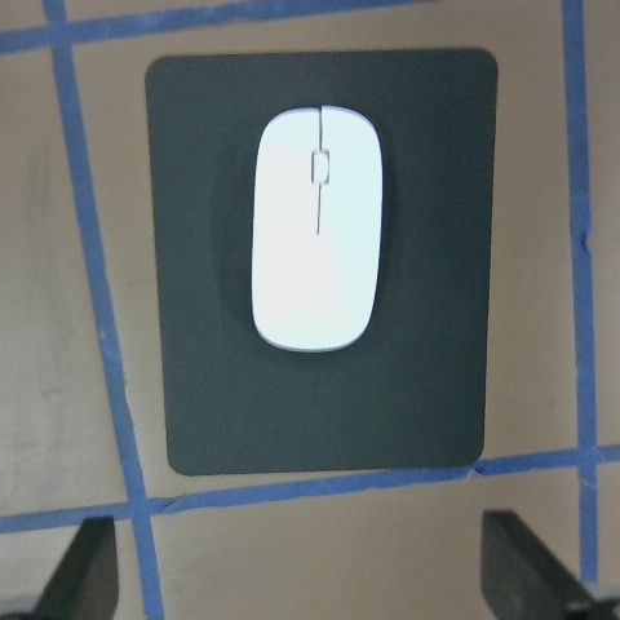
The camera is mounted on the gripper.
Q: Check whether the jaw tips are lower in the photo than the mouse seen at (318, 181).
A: yes
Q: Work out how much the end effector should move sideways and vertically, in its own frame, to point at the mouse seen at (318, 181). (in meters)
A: 0.02 meters to the right, 0.11 meters up
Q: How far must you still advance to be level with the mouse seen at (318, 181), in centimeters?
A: ~12 centimeters
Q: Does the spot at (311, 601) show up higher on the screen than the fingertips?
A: no
